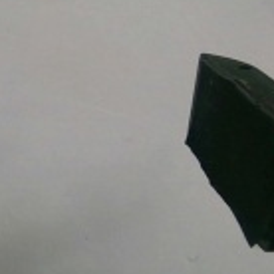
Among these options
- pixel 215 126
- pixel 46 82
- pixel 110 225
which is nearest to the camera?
pixel 215 126

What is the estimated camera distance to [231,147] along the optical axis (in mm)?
97

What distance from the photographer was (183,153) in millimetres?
191

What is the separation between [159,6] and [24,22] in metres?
0.085

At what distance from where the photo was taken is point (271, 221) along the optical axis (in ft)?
0.286

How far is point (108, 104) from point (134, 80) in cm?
2.3

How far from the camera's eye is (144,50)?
231 mm

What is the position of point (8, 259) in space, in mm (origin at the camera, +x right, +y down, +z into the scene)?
(-42, 41, 139)

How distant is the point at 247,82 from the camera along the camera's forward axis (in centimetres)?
9.6

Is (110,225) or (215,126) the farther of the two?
(110,225)

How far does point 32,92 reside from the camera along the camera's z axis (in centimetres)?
19.1

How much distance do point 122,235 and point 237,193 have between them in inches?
2.79

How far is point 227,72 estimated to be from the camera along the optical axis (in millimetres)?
100

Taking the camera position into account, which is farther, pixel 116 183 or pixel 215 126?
pixel 116 183

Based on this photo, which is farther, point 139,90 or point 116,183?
point 139,90

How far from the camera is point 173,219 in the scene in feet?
0.552

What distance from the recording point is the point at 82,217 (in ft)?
0.517

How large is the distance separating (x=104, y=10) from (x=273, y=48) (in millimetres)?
98

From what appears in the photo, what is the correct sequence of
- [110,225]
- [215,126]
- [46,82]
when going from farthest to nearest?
1. [46,82]
2. [110,225]
3. [215,126]

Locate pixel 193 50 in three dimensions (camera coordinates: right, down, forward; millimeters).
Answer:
(29, -47, 241)

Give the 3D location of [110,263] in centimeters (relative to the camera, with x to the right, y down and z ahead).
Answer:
(-1.0, 4.3, 14.9)

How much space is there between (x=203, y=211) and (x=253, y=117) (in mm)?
91

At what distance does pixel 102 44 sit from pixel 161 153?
7.3 cm
